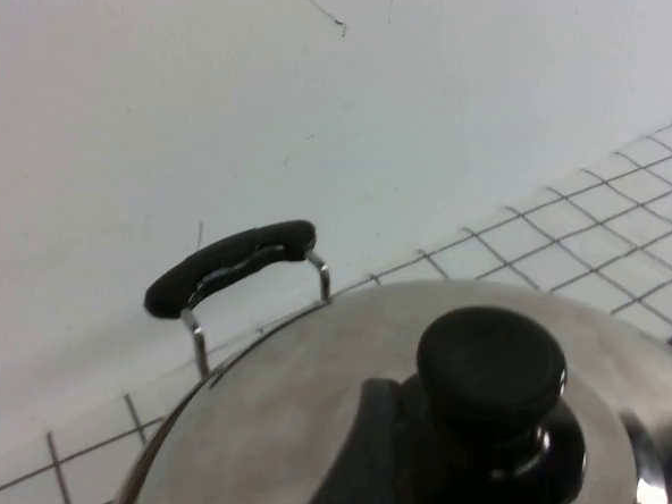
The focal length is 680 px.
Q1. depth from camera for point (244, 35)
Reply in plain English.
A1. In this image, the depth of point (244, 35) is roughly 39.6 centimeters.

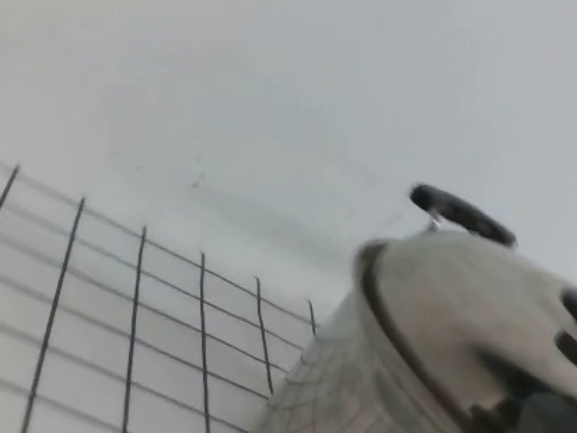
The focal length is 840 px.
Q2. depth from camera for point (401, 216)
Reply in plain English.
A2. In this image, the depth of point (401, 216) is roughly 66.9 centimeters.

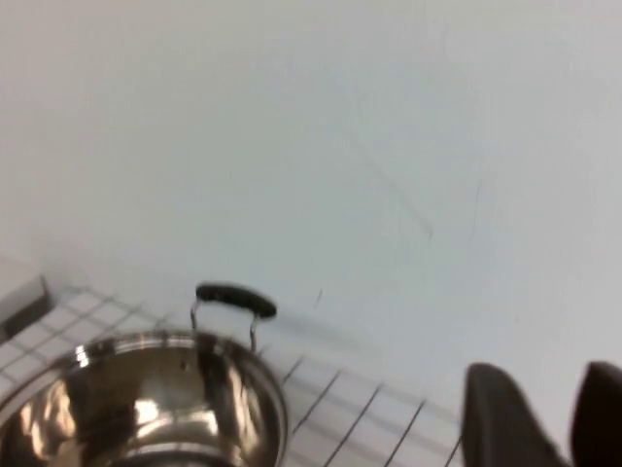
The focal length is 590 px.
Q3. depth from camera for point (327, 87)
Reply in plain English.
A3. In this image, the depth of point (327, 87) is roughly 49.3 centimeters.

